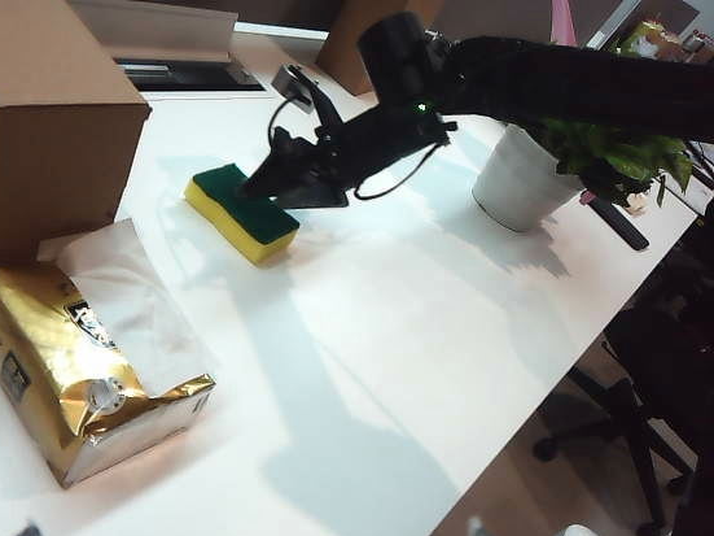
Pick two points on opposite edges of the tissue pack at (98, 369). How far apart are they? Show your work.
True size ≈ 13.9 cm
Edges: (37, 265), (145, 448)
Apparent size = √((145 - 37)² + (448 - 265)²) = 212 px
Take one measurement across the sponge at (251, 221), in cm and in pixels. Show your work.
True size ≈ 11.1 cm
Edges: (199, 174), (281, 248)
Apparent size = √((281 - 199)² + (248 - 174)²) = 110 px
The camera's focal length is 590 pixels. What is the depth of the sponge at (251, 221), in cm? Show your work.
Depth = focal length · true size / apparent size = 590 · 11.1 / 110 = 59.5 cm
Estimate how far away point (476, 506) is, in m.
1.65
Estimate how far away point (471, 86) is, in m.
0.49
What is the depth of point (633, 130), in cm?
43.3
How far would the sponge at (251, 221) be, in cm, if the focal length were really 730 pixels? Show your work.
Depth = focal length · true size / apparent size = 730 · 11.1 / 110 = 73.7 cm
